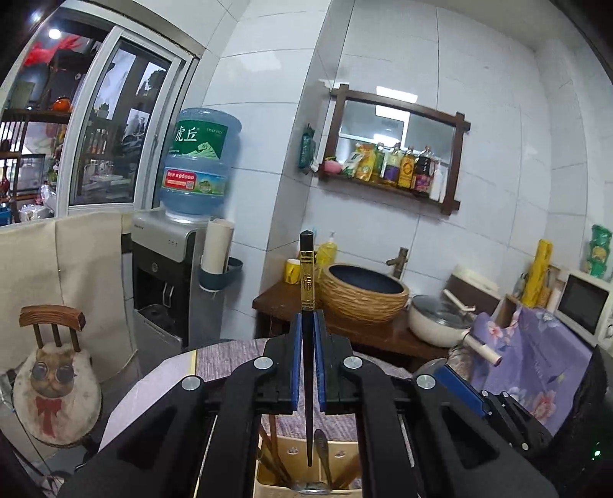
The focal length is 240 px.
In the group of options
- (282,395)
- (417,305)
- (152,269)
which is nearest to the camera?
(282,395)

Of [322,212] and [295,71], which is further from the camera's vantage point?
[322,212]

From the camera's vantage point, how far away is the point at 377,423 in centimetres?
4.7

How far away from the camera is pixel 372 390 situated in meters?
0.061

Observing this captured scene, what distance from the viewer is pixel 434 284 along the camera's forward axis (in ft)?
3.610

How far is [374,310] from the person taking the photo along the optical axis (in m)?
0.791

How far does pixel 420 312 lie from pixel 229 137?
91.6 cm

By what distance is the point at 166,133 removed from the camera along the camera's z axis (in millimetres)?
746

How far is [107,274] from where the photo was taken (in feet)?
2.106

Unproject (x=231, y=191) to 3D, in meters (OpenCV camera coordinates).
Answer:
(-0.303, -0.261, 0.878)

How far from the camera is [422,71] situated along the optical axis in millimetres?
898

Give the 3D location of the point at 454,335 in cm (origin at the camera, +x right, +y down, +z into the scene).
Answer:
(52.0, 27.3, 67.7)

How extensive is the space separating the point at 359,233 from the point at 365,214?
101mm

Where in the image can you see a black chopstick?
[307,307]

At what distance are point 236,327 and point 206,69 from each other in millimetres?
1218

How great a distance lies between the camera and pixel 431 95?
0.924 meters

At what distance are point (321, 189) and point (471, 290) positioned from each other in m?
0.879

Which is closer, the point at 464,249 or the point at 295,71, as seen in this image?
the point at 295,71
